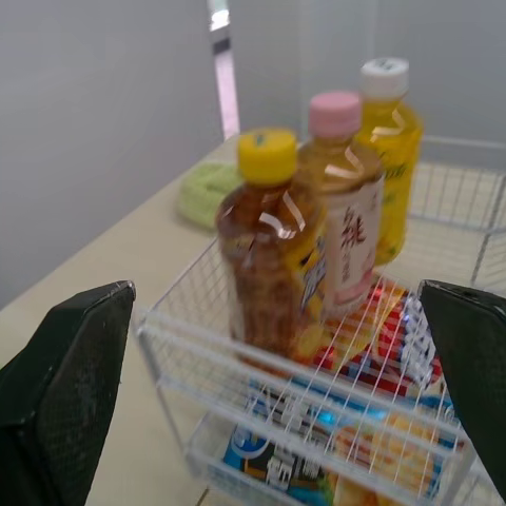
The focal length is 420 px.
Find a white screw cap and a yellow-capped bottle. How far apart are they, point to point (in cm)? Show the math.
White screw cap: pixel (384, 81), depth ≈ 26.5 cm
Yellow-capped bottle: pixel (391, 131), depth ≈ 28.1 cm
Gap across the image ≈ 2.9 cm
Depth gap = 28.1 - 26.5 = 1.6 cm
Distance = √(gap across the image² + depth gap²) = √(2.9² + 1.6²) = 3.3 cm
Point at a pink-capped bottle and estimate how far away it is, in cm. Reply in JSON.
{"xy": [344, 169], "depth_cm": 24.6}
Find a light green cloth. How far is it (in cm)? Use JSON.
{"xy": [211, 181], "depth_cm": 66.2}
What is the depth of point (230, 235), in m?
0.216
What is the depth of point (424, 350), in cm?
32.3
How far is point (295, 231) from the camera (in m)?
0.211
